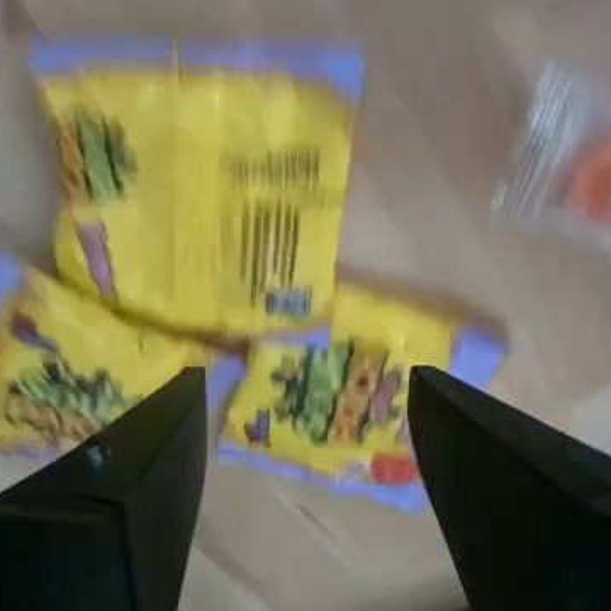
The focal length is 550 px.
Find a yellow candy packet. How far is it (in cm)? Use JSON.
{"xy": [202, 128], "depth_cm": 13.3}
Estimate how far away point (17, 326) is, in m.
0.150
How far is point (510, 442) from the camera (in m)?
0.075
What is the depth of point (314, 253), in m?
0.149
